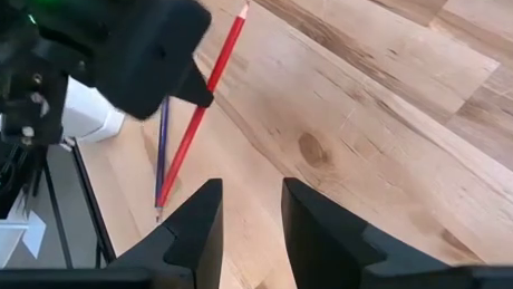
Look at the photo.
Q: What forward distance along the tool axis separates the fingertips from the red pencil at (235, 29)?
A: 15.8 cm
Q: in gripper-cam coordinates, is the red pencil at (235, 29) an up move or a down move?
A: up
